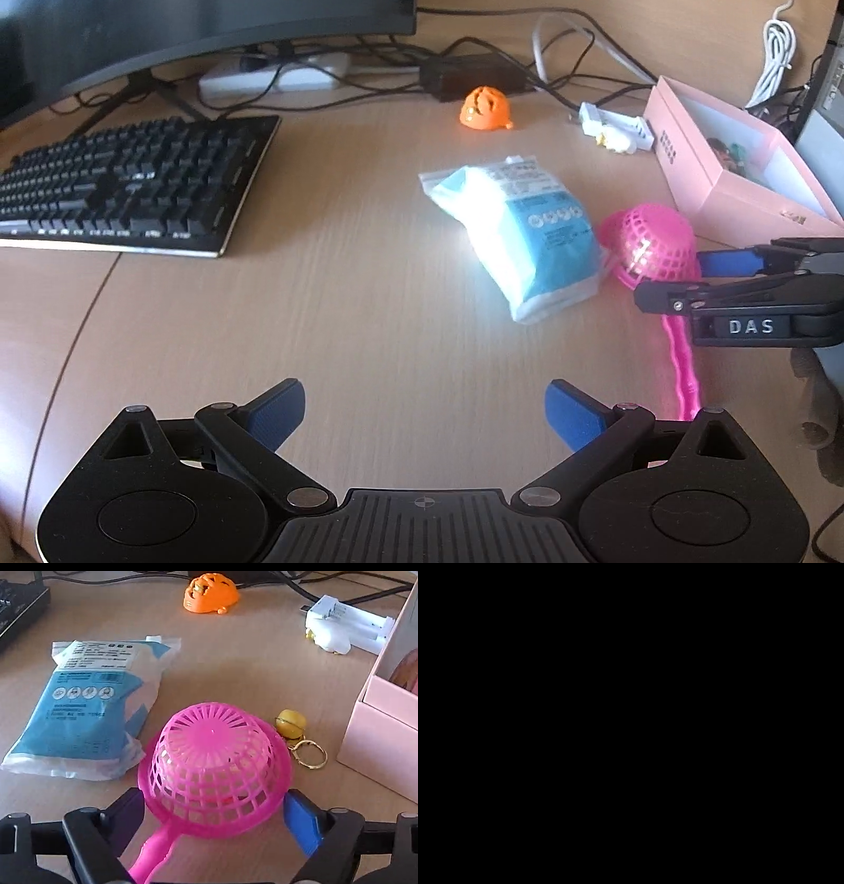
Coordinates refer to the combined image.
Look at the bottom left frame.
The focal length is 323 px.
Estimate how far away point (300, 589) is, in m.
0.295
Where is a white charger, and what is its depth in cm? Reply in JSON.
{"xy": [347, 626], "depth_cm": 25.8}
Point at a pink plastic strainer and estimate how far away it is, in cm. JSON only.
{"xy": [215, 768], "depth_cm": 12.5}
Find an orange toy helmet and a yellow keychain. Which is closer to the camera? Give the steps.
Orange toy helmet: at (211, 593), depth ≈ 29.5 cm
Yellow keychain: at (294, 729), depth ≈ 19.0 cm
Comparison: 19.0 < 29.5
Answer: yellow keychain
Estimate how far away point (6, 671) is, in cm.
27.7
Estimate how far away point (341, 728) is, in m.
0.199
